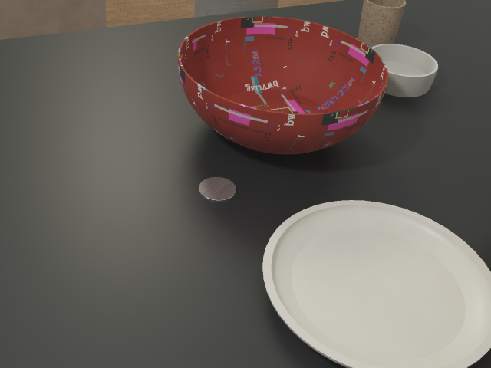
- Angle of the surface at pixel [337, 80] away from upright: 37 deg
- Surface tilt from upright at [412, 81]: 3 deg
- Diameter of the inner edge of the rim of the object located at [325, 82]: 14.6 cm
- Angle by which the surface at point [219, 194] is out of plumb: 90 deg
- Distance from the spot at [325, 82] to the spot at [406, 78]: 7.3 cm
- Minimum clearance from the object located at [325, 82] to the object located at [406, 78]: 4.8 cm
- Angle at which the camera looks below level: 38 deg
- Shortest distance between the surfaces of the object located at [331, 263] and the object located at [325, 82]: 4.1 cm
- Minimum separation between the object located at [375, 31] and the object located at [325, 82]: 9.6 cm
